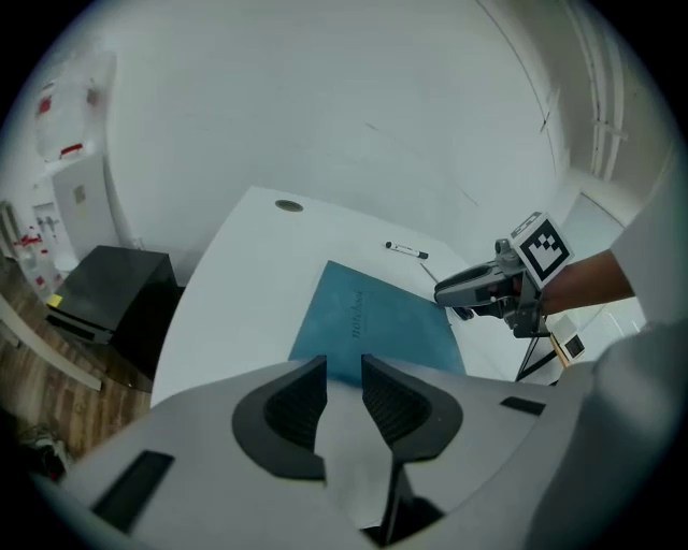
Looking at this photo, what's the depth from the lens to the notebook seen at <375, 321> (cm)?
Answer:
Close to 16 centimeters.
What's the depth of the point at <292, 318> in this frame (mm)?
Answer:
149 millimeters, roughly.
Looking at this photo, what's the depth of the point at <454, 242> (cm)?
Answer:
That's 107 centimeters.
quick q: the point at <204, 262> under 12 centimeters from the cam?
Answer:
No
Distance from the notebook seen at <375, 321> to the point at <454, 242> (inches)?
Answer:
Straight line: 50 inches.
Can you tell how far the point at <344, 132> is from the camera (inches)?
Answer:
Its depth is about 19 inches.
